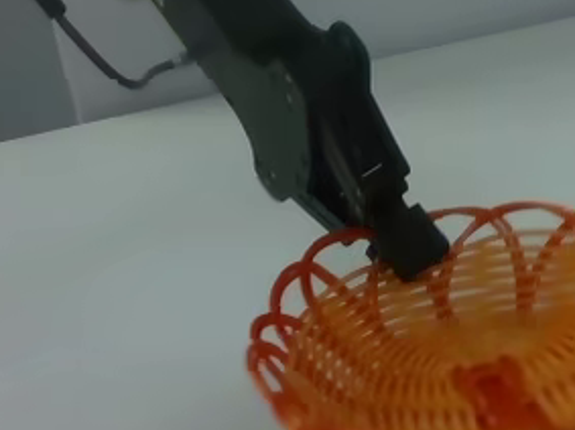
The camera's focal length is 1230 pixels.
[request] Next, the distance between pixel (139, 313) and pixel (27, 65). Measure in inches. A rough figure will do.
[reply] 25 in
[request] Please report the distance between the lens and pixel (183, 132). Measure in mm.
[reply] 763 mm
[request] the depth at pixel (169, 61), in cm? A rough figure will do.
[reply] 83 cm
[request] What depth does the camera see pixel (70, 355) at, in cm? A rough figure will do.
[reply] 49 cm
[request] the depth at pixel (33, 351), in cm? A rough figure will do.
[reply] 50 cm
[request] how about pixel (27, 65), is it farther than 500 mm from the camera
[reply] yes
